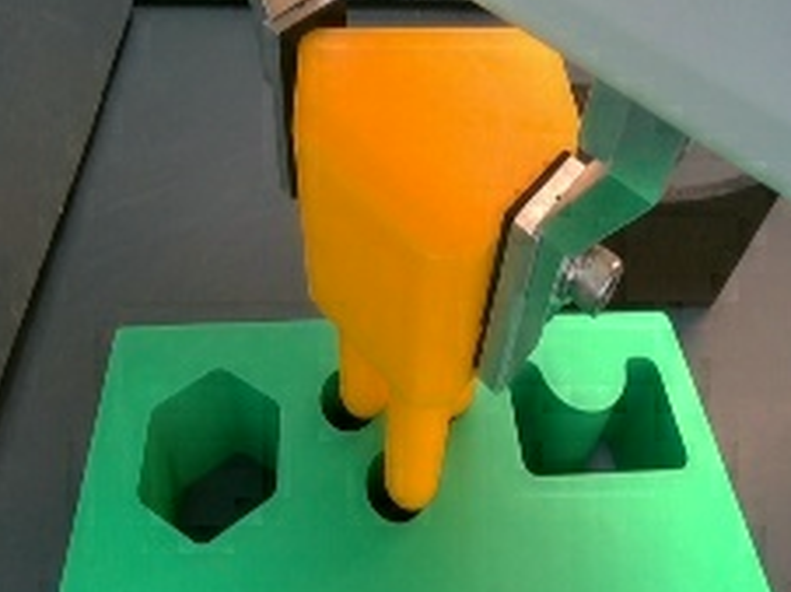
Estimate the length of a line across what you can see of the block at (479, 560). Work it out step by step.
Real size ≈ 22.9 cm
Edge pixels: (68, 560), (757, 560)
Size in the image = 757 − 68 = 689 px
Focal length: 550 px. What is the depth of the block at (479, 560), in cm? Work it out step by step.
Depth = focal length × real size / size in the image = 550 × 22.9 / 689 = 18.3 cm
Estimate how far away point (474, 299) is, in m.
0.117
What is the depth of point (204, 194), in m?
0.331
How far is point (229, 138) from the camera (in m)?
0.356
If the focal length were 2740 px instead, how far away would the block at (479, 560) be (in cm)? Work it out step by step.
Depth = focal length × real size / size in the image = 2740 × 22.9 / 689 = 91.1 cm
